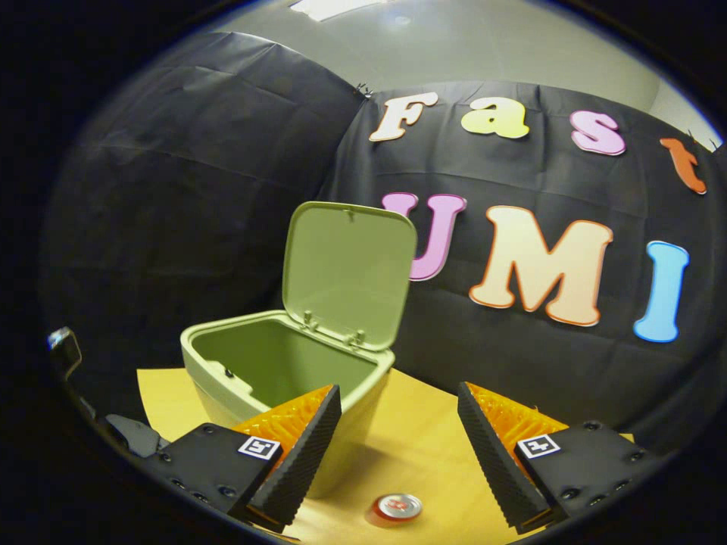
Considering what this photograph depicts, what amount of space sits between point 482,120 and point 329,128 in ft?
2.088

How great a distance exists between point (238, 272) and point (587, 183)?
116.7 cm

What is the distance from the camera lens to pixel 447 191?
66.2cm

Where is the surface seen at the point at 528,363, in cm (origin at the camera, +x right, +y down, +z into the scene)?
(40.4, 26.2, 45.6)

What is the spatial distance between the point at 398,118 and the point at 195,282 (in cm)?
110.0

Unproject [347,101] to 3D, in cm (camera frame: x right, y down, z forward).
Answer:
(-12.5, -92.6, 86.8)

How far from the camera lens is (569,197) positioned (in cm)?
41.9

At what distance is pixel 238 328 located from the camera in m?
0.280

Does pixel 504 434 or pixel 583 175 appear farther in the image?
pixel 583 175

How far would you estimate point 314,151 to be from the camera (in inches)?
34.67

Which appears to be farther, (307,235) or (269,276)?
(269,276)

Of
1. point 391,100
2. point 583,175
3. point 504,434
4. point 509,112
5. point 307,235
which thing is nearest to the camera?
point 504,434

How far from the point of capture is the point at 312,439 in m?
0.083

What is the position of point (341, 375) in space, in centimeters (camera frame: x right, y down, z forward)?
(-3.5, 16.1, 30.9)

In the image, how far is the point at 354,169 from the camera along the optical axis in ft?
3.127

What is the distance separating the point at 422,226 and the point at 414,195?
13.2 centimetres

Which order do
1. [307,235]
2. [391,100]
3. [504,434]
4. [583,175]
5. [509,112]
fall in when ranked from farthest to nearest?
[391,100]
[509,112]
[583,175]
[307,235]
[504,434]

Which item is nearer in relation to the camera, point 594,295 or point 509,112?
point 594,295

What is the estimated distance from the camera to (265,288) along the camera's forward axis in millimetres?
894

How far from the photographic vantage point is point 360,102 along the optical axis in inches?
36.06

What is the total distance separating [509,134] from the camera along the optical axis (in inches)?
20.98

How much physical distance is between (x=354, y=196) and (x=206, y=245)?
0.624 metres

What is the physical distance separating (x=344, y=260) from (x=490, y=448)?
265mm
